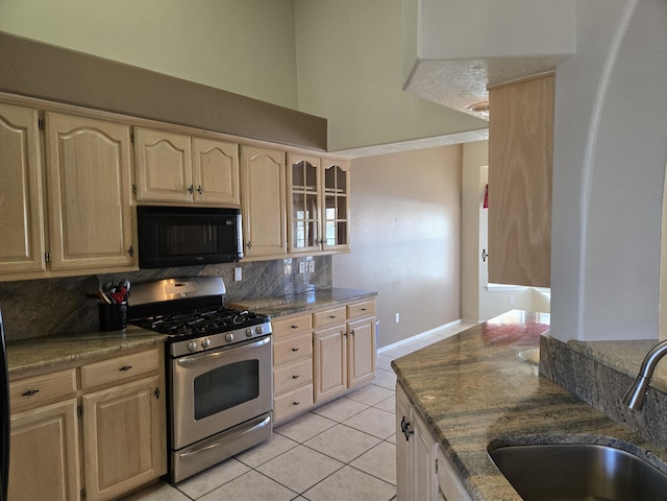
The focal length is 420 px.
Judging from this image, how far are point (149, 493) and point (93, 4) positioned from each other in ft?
9.87

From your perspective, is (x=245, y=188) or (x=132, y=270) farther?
(x=245, y=188)

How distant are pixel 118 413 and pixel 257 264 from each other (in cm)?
164

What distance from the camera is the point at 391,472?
2.58m

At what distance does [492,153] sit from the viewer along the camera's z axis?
5.55 ft

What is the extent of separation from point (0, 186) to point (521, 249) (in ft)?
8.00

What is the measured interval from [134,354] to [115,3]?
7.45ft

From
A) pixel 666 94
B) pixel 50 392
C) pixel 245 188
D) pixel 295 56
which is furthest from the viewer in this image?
pixel 295 56

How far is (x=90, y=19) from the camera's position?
2633mm

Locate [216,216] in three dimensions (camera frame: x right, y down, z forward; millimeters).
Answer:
(-820, -237, 2902)

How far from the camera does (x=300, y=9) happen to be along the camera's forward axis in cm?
378

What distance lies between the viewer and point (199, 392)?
254cm

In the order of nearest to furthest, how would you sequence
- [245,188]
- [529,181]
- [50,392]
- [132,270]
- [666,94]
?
1. [666,94]
2. [529,181]
3. [50,392]
4. [132,270]
5. [245,188]

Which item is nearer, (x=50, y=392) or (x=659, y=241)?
(x=659, y=241)

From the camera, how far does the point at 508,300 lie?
20.4 feet

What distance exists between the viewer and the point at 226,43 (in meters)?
3.36

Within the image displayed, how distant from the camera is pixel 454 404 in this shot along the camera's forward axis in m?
1.42

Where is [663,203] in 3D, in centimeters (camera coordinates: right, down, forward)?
(112, -16, 141)

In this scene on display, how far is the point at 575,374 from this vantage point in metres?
1.48

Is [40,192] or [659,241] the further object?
[40,192]

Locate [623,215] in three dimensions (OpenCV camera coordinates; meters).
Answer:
(0.99, -0.12, 1.41)

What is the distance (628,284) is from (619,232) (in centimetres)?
18

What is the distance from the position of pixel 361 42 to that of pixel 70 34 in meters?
2.06
